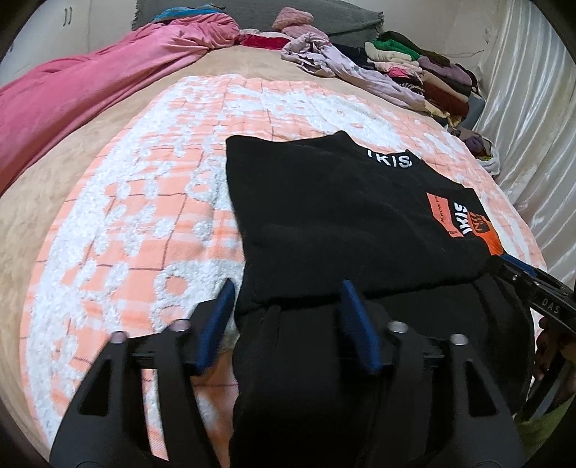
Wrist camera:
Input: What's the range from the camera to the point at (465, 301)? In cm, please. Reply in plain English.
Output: The depth of the point at (465, 301) is 16.0 centimetres.
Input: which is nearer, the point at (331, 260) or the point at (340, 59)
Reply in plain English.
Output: In the comparison between the point at (331, 260) and the point at (340, 59), the closer to the camera is the point at (331, 260).
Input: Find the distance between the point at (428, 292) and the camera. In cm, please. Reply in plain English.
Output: The depth at the point at (428, 292) is 16.1 centimetres.
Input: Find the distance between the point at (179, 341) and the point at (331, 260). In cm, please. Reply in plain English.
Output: The 3D distance between the point at (179, 341) and the point at (331, 260) comes to 10.6 centimetres.
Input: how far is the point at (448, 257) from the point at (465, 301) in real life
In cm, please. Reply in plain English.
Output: The point at (465, 301) and the point at (448, 257) sit about 5.2 centimetres from each other.
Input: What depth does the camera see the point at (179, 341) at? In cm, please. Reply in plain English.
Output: From where the picture was taken, the point at (179, 341) is about 6.4 centimetres away.
